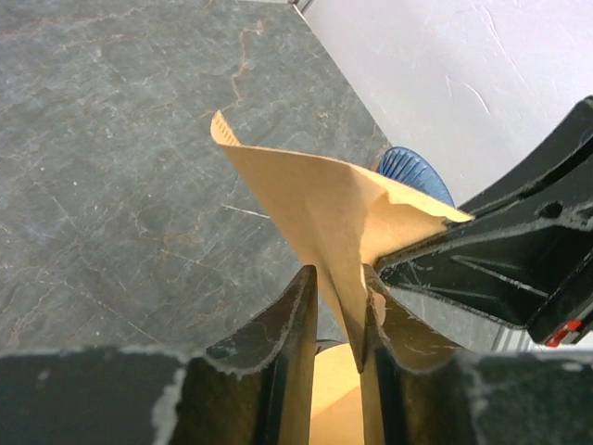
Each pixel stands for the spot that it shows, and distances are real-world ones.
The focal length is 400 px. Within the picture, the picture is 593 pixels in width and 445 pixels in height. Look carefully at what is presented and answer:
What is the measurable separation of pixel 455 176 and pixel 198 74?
478mm

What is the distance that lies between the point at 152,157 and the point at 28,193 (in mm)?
116

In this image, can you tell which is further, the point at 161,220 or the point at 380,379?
the point at 161,220

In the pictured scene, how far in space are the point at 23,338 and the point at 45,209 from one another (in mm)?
105

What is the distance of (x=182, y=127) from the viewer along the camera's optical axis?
1.547ft

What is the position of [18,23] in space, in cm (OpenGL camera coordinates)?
(-26.4, 19.1, -41.4)

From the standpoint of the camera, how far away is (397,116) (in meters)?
0.750

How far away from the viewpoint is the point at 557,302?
0.169 m

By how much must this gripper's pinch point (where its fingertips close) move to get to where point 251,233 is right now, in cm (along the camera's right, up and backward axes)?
(-6.4, 0.7, -31.2)

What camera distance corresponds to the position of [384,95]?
0.750 metres

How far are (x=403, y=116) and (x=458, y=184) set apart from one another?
165mm

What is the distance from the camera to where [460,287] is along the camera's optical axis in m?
0.184

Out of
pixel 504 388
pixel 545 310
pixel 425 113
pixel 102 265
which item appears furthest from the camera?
pixel 425 113

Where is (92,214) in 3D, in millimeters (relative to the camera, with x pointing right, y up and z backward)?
(-177, 7, -372)

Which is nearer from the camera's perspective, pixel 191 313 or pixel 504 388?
pixel 504 388

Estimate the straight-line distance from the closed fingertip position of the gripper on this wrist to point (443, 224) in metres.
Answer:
0.060

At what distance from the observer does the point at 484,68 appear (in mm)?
629

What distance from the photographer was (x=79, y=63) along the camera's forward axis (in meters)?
0.432

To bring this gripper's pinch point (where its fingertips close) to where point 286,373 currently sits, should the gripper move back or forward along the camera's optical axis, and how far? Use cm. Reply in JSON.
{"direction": "back", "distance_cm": 7.5}

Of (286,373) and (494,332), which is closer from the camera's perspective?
(286,373)

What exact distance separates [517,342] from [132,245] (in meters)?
0.645

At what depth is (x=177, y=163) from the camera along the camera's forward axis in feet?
1.459

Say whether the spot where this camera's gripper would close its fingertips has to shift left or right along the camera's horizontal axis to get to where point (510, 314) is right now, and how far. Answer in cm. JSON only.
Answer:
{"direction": "right", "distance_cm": 8.9}

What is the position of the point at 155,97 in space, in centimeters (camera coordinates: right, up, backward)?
(-15.6, 14.0, -46.7)

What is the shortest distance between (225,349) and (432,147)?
0.727m

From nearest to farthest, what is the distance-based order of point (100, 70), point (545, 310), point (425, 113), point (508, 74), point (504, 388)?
point (504, 388) < point (545, 310) < point (100, 70) < point (508, 74) < point (425, 113)

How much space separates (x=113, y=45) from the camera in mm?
466
